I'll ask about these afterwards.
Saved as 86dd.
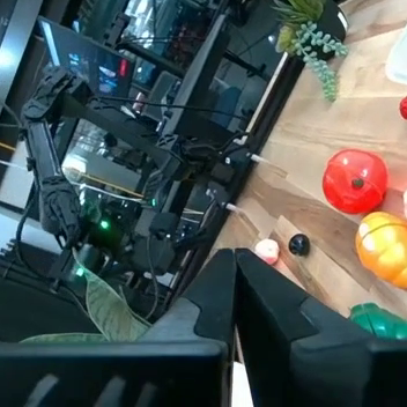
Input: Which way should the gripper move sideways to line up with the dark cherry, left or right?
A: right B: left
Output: A: right
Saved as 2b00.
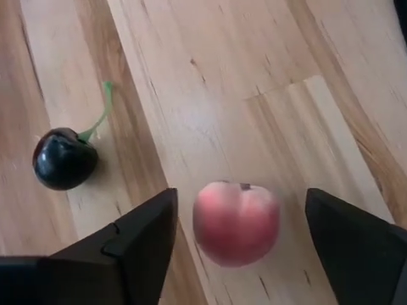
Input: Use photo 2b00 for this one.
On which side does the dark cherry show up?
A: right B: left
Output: B: left
